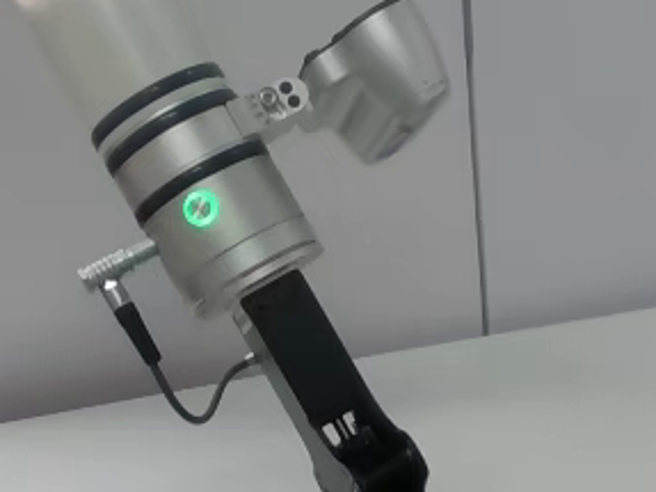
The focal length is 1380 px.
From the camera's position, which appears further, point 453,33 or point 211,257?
point 453,33

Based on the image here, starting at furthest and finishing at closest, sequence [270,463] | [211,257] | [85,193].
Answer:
[85,193], [270,463], [211,257]

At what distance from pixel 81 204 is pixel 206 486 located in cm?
21.5

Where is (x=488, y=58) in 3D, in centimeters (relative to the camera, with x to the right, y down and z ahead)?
(9.9, -11.7, 87.3)

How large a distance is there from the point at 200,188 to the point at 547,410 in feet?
1.042

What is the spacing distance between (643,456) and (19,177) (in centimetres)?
39.4

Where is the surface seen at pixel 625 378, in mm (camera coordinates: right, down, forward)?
(170, 76, 804)

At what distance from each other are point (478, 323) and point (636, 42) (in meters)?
0.205

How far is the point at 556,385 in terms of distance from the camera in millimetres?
807

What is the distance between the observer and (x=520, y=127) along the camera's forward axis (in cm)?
89.1

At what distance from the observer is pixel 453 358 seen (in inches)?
34.11

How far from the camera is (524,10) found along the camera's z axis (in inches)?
34.26

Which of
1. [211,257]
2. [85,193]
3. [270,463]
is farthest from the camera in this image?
[85,193]

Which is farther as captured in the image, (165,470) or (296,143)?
(296,143)

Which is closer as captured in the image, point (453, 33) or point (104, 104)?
point (104, 104)

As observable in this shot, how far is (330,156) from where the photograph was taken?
0.869 meters

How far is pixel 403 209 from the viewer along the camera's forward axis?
889 mm

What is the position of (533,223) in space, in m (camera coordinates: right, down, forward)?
(0.134, -0.015, 0.912)

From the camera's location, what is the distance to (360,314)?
90.2 cm

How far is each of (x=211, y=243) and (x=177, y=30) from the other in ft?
0.289

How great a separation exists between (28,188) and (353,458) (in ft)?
1.216

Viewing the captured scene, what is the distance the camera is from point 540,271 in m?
0.922

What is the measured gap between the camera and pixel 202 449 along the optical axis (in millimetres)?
762
